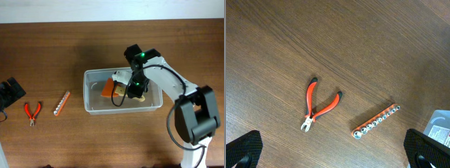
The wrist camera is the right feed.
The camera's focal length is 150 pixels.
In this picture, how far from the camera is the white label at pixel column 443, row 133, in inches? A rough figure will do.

12 in.

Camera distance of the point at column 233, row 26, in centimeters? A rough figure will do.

29 cm.

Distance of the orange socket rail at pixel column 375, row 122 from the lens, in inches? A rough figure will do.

13 in.

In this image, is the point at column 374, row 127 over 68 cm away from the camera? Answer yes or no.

No.

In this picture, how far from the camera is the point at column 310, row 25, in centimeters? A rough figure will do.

32 cm.

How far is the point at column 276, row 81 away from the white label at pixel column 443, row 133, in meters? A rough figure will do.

0.35 m.

